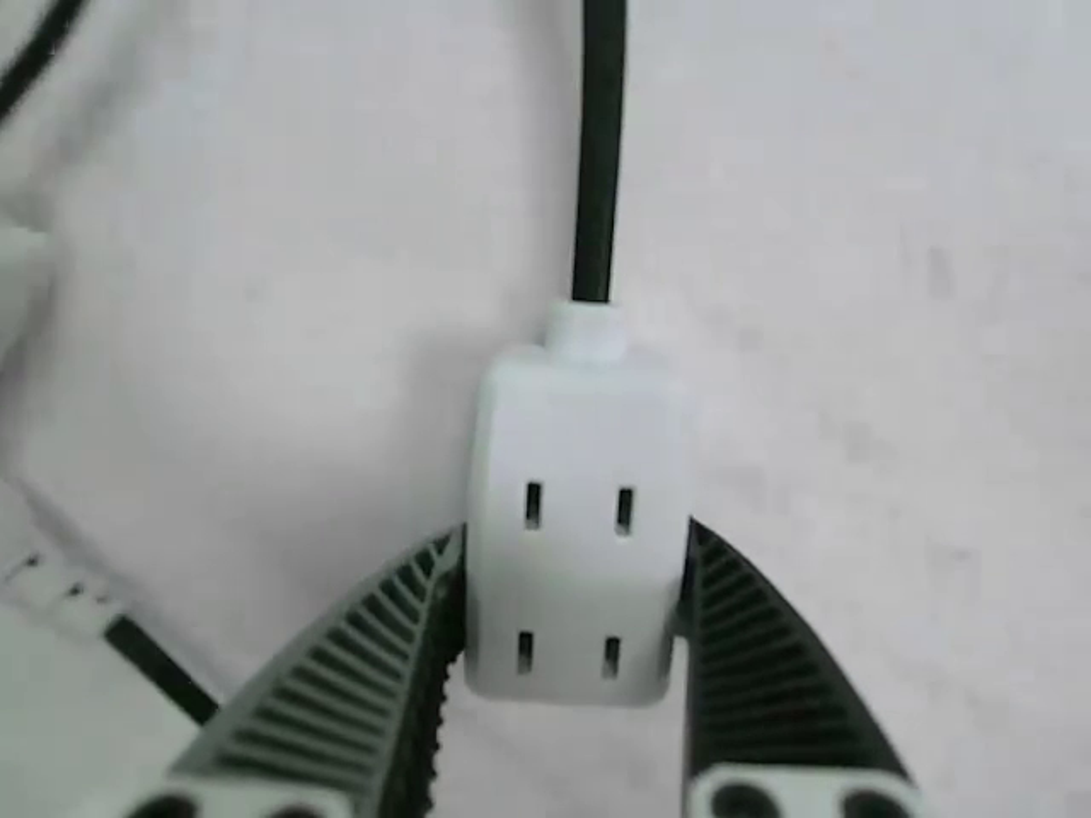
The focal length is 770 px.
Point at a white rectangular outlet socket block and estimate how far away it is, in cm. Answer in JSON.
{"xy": [582, 478], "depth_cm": 10.3}
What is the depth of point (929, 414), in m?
0.119
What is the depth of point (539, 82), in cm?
10.5
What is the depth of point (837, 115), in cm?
10.5
